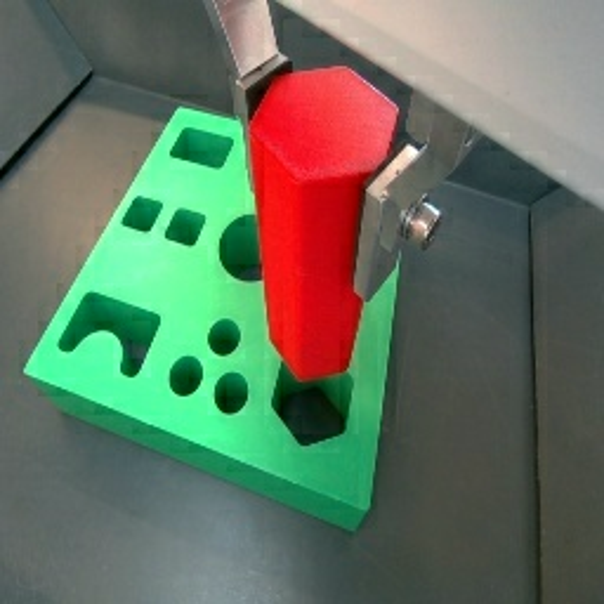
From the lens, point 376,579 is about 0.235 m away.
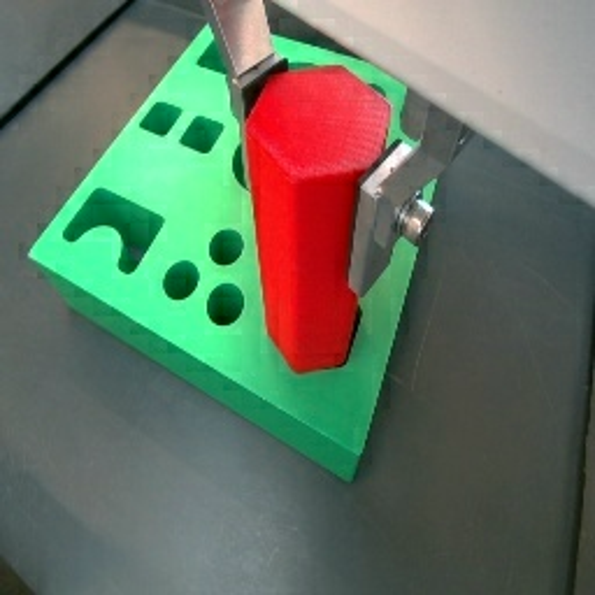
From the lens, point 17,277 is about 0.289 m away.
